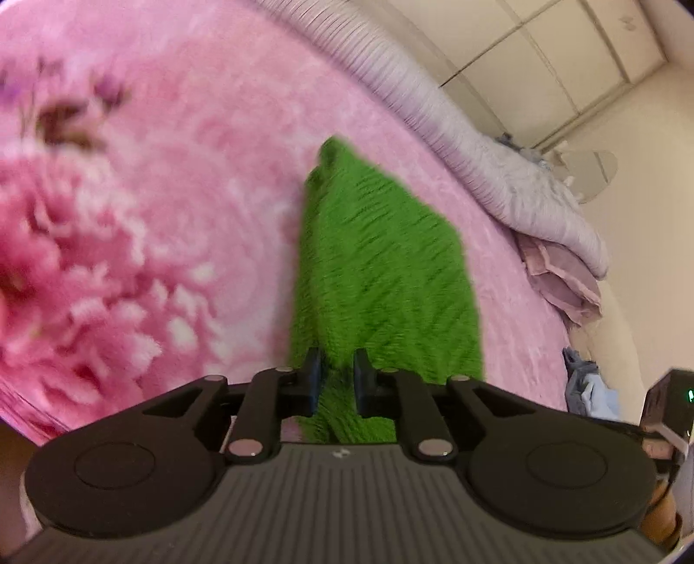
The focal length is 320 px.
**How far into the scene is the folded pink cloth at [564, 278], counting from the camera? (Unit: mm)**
It's about 904 millimetres away.

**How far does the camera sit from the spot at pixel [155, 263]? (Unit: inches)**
Around 6.1 inches.

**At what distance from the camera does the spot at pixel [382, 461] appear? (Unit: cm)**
Maybe 5.7 centimetres.

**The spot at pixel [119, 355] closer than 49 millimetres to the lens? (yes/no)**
No.

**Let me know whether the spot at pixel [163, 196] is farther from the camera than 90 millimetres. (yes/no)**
Yes.

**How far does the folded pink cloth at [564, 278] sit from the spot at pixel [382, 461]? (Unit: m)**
It comes to 1.122 metres.

